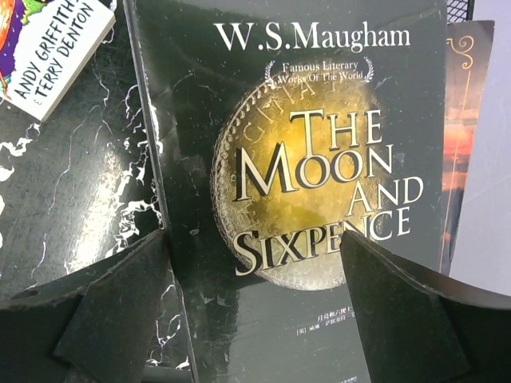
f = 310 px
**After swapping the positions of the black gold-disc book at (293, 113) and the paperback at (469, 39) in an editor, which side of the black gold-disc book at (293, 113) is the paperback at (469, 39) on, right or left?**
left

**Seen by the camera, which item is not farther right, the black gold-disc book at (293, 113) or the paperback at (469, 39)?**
the black gold-disc book

